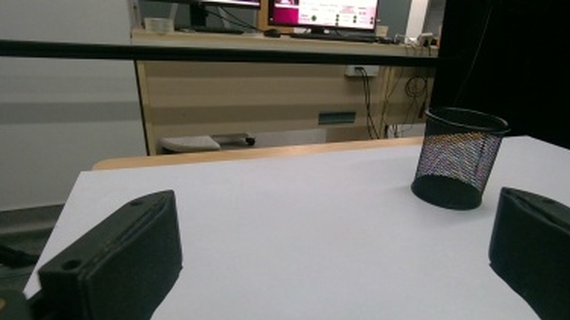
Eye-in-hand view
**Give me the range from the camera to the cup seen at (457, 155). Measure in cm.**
35.3 centimetres

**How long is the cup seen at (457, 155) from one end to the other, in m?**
0.127 metres

